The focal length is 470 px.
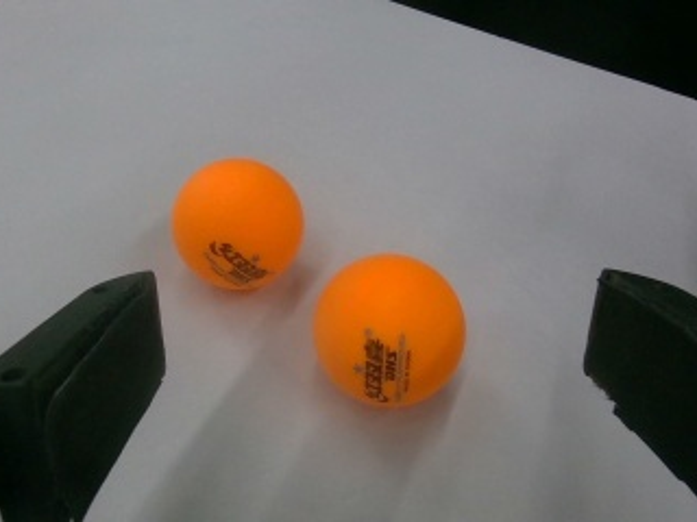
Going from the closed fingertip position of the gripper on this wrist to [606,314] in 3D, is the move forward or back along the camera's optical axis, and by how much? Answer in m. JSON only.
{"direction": "back", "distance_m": 0.033}

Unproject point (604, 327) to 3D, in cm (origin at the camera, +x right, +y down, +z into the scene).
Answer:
(4.3, 1.1, 8.1)

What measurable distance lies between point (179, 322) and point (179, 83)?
14.4 cm

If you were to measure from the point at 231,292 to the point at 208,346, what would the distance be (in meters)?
0.021

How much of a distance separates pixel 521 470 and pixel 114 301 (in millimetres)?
112

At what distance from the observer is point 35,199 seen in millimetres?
167

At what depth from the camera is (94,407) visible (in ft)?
0.217

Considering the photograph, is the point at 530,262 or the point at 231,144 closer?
the point at 530,262

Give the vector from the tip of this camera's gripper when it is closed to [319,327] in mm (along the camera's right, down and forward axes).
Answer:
(-12, 9, 4)

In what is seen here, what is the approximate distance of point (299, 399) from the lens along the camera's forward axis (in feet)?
0.434

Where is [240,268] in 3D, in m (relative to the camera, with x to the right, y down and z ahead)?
(-0.030, 0.002, 0.131)

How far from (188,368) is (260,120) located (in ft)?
0.428

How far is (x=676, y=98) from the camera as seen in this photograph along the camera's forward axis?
0.296 meters

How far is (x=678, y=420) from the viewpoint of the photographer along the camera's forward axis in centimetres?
6.7

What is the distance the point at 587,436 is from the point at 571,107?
0.198 m

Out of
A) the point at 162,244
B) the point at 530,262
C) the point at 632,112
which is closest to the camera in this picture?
the point at 162,244

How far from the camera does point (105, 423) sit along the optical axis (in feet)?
0.227

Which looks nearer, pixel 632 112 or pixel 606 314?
pixel 606 314

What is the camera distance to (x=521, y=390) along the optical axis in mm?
145

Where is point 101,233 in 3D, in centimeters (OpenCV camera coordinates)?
(-8.6, -1.0, 16.1)

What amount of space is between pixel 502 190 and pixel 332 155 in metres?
0.076

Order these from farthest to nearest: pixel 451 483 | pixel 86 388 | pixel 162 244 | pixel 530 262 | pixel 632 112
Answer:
pixel 632 112 → pixel 530 262 → pixel 162 244 → pixel 451 483 → pixel 86 388

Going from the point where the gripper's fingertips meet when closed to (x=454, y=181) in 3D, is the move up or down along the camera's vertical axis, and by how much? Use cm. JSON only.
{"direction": "up", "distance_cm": 4.2}

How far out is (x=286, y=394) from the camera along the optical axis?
133 millimetres

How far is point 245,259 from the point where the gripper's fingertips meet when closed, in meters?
0.038

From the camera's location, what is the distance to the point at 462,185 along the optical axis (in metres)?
0.209

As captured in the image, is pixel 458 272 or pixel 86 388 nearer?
pixel 86 388
